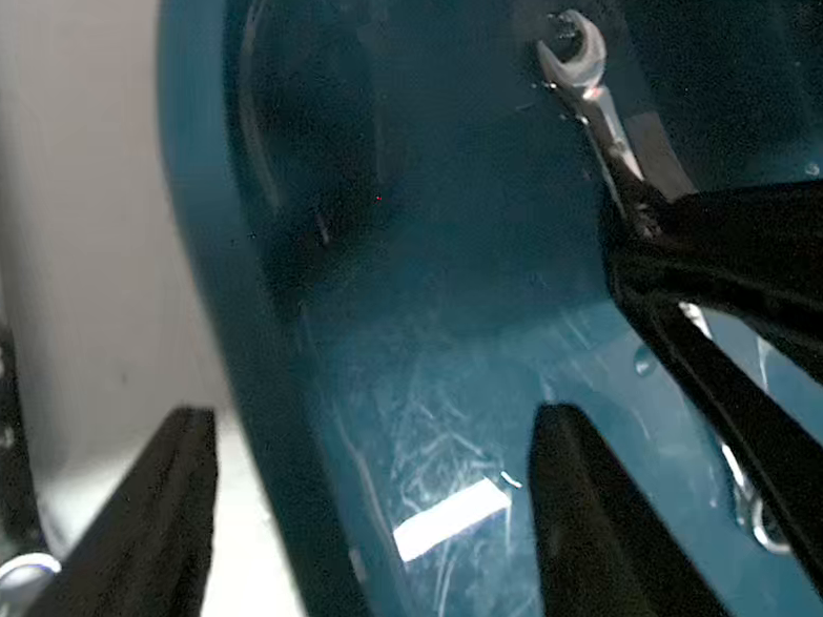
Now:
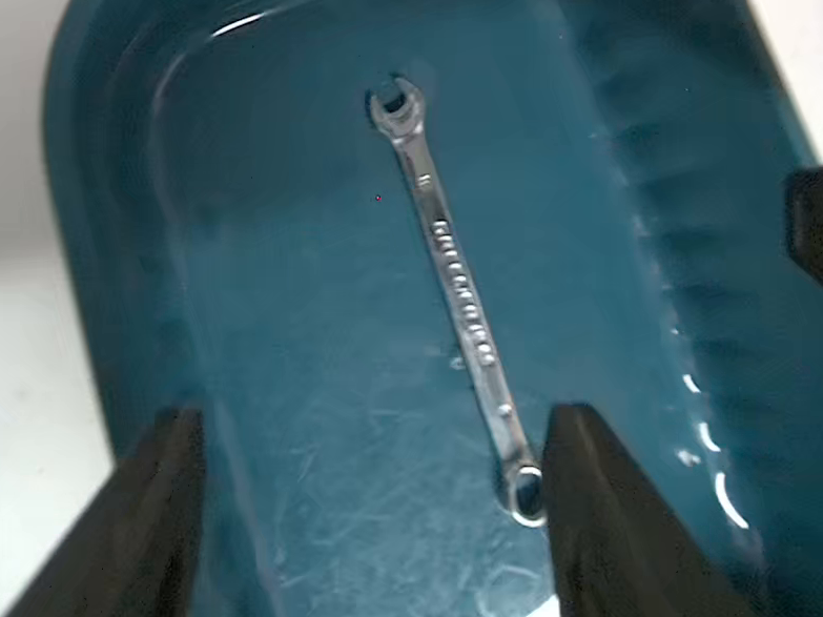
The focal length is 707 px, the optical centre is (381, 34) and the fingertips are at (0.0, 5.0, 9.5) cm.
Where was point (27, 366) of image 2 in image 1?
[132, 336]
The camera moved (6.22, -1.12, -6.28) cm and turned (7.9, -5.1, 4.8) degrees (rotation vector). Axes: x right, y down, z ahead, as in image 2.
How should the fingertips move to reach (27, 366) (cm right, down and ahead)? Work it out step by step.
Match in image 1: (132, 336)
Lens distortion: small
Without the rotation = (132, 336) rotated by (-7.9, 5.1, -4.8) degrees = (217, 468)
Disparity in x = 217 − 27 = 190 px
Pixels from centre = 217 − 381 = -164 px
Depth = (focal length × move right − pixels from centre × move ahead) ÷ disparity = (707 × 6.22 − (-164) × (-6.28)) ÷ 190 = (4397.54 − 1029.92) ÷ 190 = 3367.62 ÷ 190 = 17.7 cm
Right of the camera ≈ -8.9 cm
Down from the camera ≈ 7.8 cm
Offset = (right, down, depth) − fingertips = (-8.9, 7.8, 17.7) − (0.0, 5.0, 9.5) = (-8.9, 2.8, 8.2) cm
Would closing now pinch that exact spot? no
